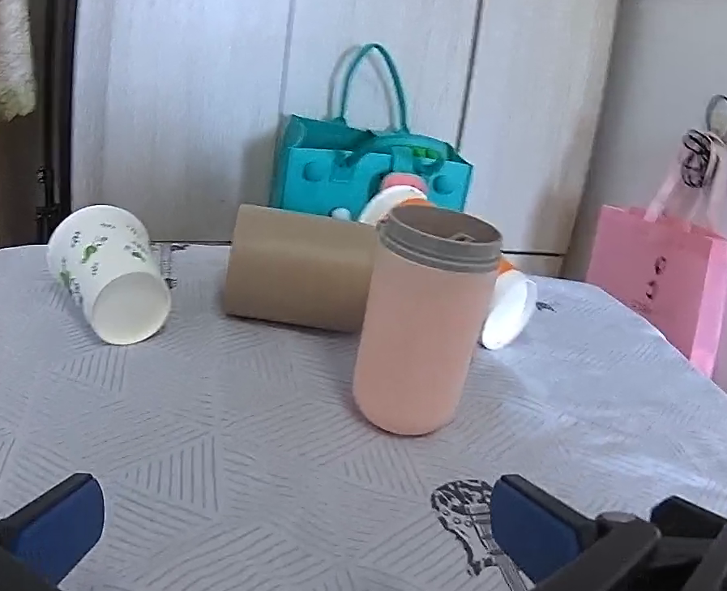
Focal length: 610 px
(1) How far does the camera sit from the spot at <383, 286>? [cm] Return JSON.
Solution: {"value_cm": 29.8}
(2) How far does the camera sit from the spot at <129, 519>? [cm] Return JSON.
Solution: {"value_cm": 23.0}
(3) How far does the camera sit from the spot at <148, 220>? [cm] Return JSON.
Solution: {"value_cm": 100.4}
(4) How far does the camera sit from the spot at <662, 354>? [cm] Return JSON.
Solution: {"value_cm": 51.1}
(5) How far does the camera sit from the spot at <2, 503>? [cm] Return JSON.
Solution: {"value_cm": 21.4}
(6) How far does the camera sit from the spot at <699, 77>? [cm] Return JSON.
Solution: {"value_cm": 98.4}
